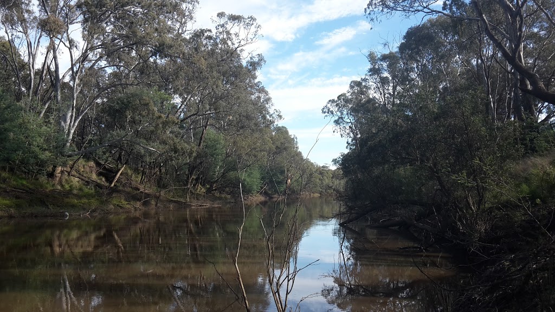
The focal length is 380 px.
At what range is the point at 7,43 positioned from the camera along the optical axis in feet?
80.7

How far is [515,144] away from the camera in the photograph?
31.6 ft

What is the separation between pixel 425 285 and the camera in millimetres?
7238

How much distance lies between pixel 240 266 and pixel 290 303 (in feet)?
7.95

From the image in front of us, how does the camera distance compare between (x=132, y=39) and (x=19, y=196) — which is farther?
(x=132, y=39)

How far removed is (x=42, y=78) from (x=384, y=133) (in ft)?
58.8

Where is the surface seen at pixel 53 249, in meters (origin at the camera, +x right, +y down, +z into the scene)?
(-5.84, 2.44, 9.84)

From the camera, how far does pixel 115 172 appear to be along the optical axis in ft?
78.9

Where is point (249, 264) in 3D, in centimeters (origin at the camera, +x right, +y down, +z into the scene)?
(-66, 250, 872)

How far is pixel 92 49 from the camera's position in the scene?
1969 cm

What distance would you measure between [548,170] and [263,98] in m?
32.5

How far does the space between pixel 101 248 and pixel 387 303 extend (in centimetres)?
769

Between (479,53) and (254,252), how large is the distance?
11860 mm

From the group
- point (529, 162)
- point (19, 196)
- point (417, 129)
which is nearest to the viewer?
point (529, 162)

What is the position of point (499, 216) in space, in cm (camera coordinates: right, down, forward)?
(395, 108, 668)

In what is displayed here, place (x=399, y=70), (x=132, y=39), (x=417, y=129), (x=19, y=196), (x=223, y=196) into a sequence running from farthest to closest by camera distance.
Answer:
(x=223, y=196) > (x=399, y=70) > (x=132, y=39) > (x=19, y=196) > (x=417, y=129)

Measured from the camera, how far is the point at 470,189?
7766 millimetres

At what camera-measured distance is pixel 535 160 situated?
7.78 meters

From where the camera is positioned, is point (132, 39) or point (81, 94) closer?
point (132, 39)

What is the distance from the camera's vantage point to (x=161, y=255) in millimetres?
9453

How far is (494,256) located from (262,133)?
2917cm

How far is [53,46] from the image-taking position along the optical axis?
18656mm
